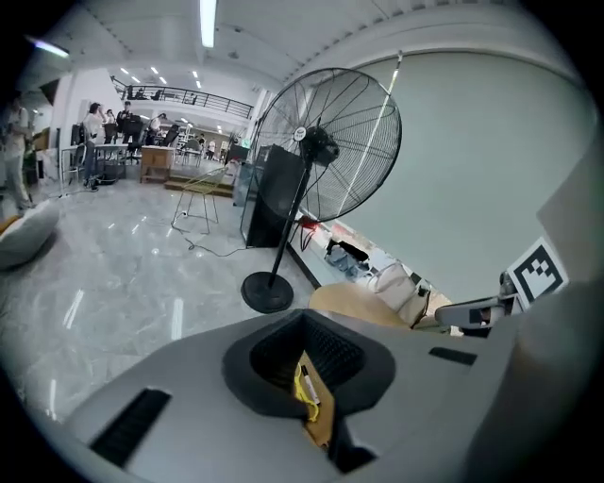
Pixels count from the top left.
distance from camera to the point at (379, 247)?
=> 100.2 centimetres
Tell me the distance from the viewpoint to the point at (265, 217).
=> 144.3 centimetres
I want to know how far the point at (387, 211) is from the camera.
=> 94.4 centimetres
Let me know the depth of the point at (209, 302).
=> 80.5 centimetres
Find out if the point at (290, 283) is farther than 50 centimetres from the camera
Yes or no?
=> yes
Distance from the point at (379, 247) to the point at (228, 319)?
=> 116.1 centimetres
